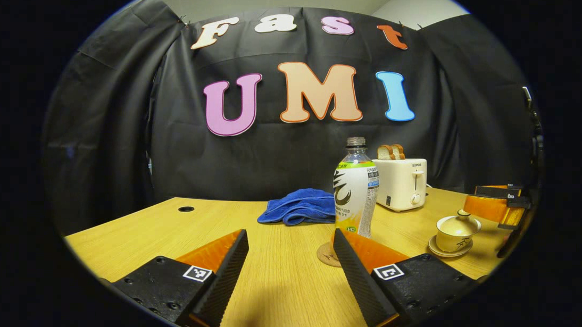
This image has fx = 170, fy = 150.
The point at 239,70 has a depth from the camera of 25.8 in.
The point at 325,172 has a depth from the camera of 27.0 in.
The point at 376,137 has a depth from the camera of 26.6 in.
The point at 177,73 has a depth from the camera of 24.0 in.
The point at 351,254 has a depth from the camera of 3.8 in.
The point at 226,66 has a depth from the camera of 25.7 in.
